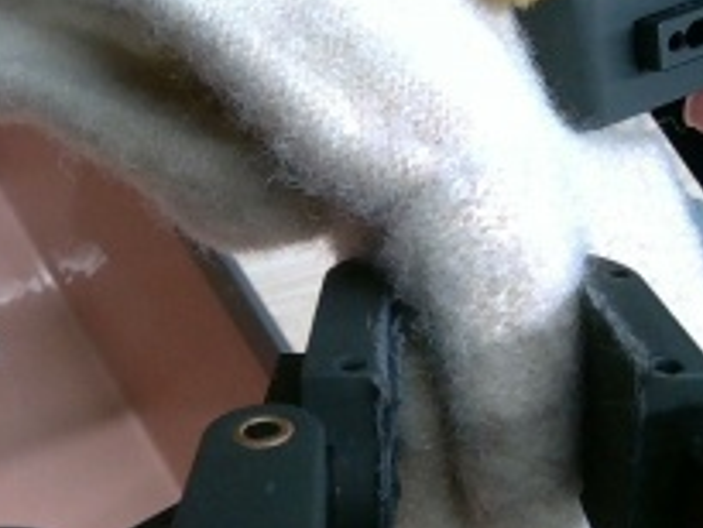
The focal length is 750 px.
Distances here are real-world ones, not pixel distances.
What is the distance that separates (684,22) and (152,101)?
0.083 metres

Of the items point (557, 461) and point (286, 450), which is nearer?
point (286, 450)

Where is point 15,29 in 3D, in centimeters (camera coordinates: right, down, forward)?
(-4.9, -3.4, 11.3)

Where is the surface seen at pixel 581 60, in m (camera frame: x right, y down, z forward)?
(0.037, -0.033, 0.118)

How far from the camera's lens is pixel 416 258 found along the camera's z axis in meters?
0.089

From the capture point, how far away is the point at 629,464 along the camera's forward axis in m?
0.073

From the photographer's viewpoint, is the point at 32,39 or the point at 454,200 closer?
the point at 454,200

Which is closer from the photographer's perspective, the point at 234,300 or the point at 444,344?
the point at 444,344

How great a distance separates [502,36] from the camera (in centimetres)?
11.8

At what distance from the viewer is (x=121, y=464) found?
0.265m

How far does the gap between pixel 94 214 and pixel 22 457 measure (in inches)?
3.26

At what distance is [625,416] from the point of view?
2.92 inches

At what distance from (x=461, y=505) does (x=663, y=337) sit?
3.5cm

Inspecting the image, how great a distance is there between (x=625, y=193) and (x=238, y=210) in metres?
0.061

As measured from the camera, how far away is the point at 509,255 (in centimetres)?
8.7

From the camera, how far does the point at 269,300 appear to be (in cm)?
33.4

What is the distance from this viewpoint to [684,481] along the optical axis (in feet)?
0.236

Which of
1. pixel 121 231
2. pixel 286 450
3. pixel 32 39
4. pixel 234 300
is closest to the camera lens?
pixel 286 450

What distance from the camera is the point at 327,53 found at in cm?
10.6

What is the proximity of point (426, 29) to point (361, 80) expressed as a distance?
0.013 metres

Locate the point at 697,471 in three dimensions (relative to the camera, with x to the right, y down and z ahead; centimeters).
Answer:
(3.4, 2.0, 7.0)

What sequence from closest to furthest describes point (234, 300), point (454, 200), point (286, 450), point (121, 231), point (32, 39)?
point (286, 450) < point (454, 200) < point (32, 39) < point (234, 300) < point (121, 231)
